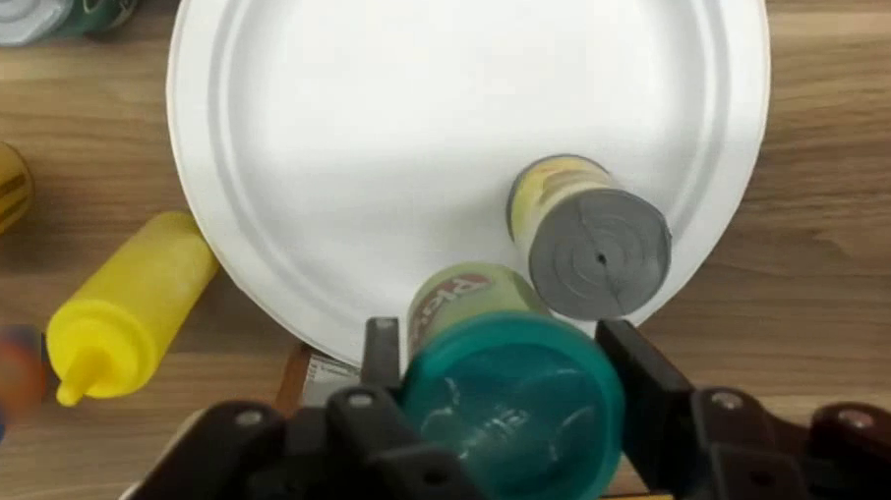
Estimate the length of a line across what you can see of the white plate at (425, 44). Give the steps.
Real span ≈ 21.8 cm
Edges: (172, 135), (762, 135)
Span in pixels = 762 - 172 = 590 px
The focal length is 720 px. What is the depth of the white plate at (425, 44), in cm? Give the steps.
Depth = focal length × real span / span in pixels = 720 × 21.8 / 590 = 26.6 cm
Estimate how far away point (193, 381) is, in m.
0.330
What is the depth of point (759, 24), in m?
0.250
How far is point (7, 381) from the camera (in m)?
0.289
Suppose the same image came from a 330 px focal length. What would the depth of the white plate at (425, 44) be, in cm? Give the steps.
Depth = focal length × real span / span in pixels = 330 × 21.8 / 590 = 12.2 cm
